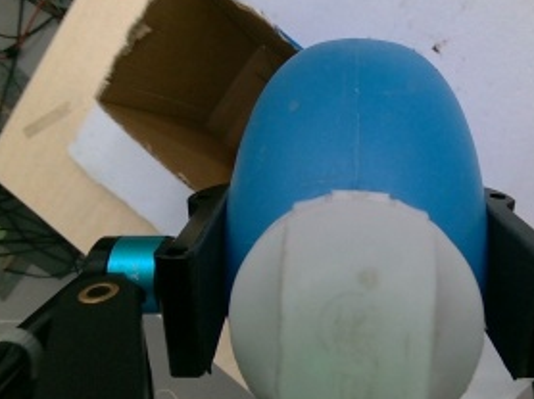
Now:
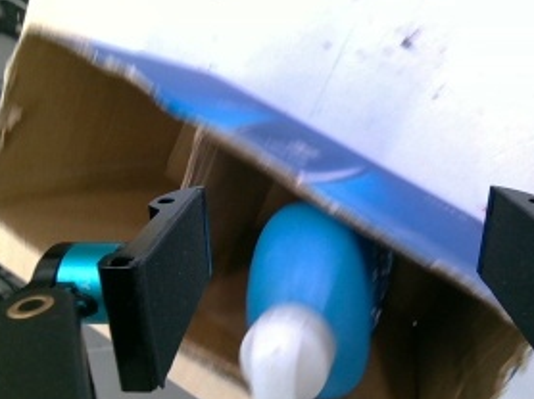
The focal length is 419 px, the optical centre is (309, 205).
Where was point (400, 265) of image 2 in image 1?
hidden
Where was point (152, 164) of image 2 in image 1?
[201, 112]
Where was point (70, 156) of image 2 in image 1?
[158, 80]
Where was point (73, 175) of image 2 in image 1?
[154, 99]
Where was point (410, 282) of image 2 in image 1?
hidden
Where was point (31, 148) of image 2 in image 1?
[141, 63]
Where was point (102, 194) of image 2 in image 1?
[168, 123]
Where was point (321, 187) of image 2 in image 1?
hidden
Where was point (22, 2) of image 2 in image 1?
out of view
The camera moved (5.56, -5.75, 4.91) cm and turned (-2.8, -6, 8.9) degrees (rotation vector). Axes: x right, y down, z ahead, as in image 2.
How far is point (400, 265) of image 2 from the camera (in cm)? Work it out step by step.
Same point in image 1: hidden, so can't triangulate
Estimated depth ≈ 32.0 cm
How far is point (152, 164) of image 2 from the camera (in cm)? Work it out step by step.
Same point in image 1: (201, 112)
Lens distortion: small
Corrected for the turn = (201, 112) rotated by (2.8, 6, -8.9) degrees = (231, 107)
Shift in x = 231 - 152 = 79 px
Pixels from centre = 231 - 309 = -78 px
Depth = (focal length · move right - pixels from centre · move ahead) / shift = (419 · 5.56 - (-78) · 4.91) / 79 = (2329.64 - (-382.98)) / 79 = 2712.62 / 79 = 34.3 cm
